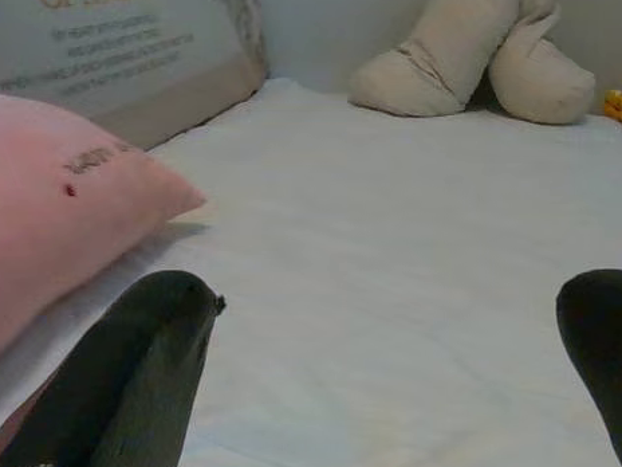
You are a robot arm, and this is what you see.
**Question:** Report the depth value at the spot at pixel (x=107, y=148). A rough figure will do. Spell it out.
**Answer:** forty-three centimetres

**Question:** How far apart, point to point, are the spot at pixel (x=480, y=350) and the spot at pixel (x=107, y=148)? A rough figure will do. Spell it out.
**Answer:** thirty-two centimetres

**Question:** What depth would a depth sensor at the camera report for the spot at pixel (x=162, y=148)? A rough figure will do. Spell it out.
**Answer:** eighty-two centimetres

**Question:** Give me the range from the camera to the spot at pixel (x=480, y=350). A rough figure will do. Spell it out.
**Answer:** forty centimetres

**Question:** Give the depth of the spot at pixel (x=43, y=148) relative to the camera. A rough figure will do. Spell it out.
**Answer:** thirty-nine centimetres

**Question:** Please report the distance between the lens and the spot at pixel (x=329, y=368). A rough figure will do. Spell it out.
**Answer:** thirty-nine centimetres

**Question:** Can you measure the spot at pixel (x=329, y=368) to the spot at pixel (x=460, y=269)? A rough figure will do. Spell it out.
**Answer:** twenty centimetres

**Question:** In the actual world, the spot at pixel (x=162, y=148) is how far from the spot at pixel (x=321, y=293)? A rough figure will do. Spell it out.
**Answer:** forty-five centimetres

